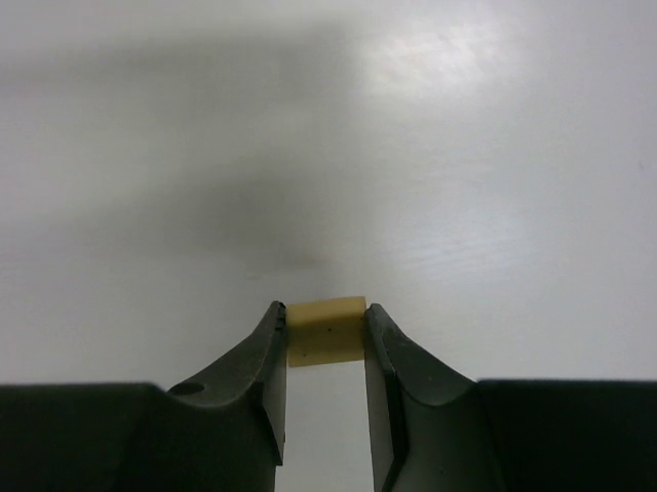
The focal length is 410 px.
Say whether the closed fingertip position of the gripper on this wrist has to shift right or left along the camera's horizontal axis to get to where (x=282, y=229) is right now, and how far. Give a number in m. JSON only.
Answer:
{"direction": "left", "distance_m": 0.020}

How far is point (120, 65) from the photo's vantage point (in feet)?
0.485

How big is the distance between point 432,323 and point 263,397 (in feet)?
0.452

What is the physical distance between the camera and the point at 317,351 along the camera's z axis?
0.140 metres

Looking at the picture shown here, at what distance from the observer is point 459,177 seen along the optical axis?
16.8cm

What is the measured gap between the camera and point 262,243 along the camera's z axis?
6.97 inches

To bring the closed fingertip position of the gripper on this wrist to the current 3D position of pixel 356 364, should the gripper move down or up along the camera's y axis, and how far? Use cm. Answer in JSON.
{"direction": "down", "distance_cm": 3.6}

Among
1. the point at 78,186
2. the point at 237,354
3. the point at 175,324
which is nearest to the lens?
the point at 237,354

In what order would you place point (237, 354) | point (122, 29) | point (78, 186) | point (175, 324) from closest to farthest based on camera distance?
1. point (237, 354)
2. point (122, 29)
3. point (78, 186)
4. point (175, 324)

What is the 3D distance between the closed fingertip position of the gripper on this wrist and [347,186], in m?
0.053

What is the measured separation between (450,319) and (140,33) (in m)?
0.176

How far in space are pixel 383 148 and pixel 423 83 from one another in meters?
0.028

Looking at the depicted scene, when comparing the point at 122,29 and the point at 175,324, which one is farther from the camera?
the point at 175,324

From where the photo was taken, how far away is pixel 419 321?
19.5 cm

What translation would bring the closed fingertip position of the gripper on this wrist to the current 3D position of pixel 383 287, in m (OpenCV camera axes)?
(0.025, -0.005, 0.039)

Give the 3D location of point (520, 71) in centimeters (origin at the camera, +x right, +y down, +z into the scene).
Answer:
(7.1, -6.8, 15.2)

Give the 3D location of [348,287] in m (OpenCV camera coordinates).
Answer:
(0.007, 0.018, 0.187)

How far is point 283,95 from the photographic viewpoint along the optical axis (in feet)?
0.504

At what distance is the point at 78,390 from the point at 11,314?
20.3cm

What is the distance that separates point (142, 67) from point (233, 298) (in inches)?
4.01

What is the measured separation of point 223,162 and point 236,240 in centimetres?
3.4

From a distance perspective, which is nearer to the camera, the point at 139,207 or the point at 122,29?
the point at 122,29

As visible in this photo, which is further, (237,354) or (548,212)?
(548,212)

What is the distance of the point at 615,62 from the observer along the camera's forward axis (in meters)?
0.152

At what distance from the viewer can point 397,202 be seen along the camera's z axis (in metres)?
0.171

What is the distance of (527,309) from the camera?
0.194 m

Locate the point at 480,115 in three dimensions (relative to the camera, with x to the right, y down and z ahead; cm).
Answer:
(5.8, -5.3, 15.8)
